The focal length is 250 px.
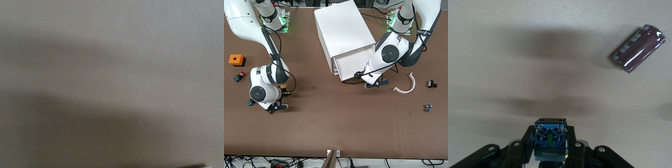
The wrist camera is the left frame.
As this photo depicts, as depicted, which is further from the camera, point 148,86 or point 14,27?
point 148,86

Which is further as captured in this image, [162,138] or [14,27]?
[162,138]

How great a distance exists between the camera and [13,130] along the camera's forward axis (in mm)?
342

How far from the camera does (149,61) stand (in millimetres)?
328

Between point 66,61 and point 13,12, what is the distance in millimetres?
86

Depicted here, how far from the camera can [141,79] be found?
1.093 ft

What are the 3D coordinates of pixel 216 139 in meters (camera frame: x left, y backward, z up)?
(-0.155, -0.361, -0.082)

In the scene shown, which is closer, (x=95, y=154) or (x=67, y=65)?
(x=67, y=65)

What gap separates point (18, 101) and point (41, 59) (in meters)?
0.06

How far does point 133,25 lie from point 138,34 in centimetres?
1.3

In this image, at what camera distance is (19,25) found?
30.8 centimetres

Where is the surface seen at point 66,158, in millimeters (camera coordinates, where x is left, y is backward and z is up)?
(65, -356, -106)

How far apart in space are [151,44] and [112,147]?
15.6 cm

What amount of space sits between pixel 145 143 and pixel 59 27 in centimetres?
19.9

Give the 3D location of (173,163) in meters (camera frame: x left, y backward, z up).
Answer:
(-0.092, -0.368, -0.119)

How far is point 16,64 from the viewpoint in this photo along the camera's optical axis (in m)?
0.32

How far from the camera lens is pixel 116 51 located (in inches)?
12.68

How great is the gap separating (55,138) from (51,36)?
0.457 ft

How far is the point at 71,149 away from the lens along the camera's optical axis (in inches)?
13.89

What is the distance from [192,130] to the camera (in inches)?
14.00

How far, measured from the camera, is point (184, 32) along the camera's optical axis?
0.32 meters
